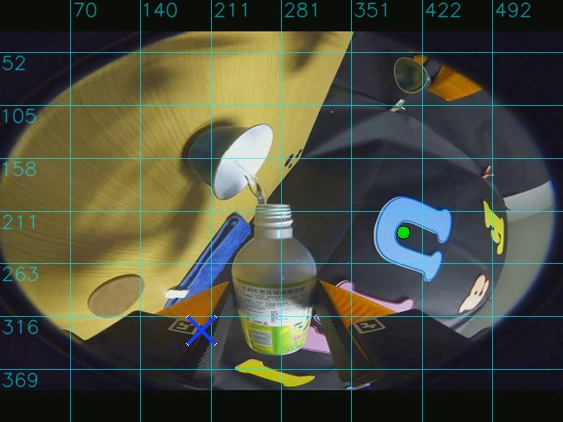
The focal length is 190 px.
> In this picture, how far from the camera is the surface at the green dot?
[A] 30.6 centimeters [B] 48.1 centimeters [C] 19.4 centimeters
B
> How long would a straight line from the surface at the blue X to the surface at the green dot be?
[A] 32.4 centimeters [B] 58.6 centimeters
B
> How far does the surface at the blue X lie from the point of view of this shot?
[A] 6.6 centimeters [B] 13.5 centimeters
A
